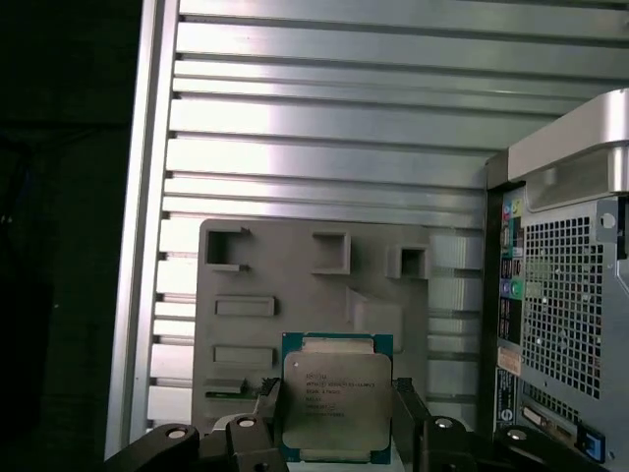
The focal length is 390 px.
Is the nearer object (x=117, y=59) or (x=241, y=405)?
(x=241, y=405)

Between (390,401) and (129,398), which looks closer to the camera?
(390,401)

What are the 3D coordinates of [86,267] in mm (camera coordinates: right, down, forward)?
(-701, 82, 1197)

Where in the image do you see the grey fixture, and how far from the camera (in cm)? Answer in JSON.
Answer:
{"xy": [314, 296], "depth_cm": 36.6}

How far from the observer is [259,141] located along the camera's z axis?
38.1cm

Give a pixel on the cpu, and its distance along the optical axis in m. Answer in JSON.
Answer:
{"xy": [336, 398], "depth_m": 0.151}

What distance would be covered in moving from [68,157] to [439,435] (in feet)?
4.599

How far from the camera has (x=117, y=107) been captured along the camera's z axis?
1204 mm

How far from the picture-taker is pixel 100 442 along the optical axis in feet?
3.847

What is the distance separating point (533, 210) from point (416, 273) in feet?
0.353

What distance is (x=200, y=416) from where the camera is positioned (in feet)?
1.180

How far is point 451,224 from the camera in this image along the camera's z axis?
1.235 feet

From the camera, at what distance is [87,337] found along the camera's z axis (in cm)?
118.6

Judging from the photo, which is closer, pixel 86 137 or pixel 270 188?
pixel 270 188

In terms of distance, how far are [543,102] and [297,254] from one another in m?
0.286

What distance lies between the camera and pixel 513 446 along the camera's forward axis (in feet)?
0.338

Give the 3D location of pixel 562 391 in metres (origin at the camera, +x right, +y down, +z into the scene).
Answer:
(0.168, 0.101, 0.259)

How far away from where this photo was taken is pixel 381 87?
383 millimetres

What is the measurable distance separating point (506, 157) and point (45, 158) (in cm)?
135.2
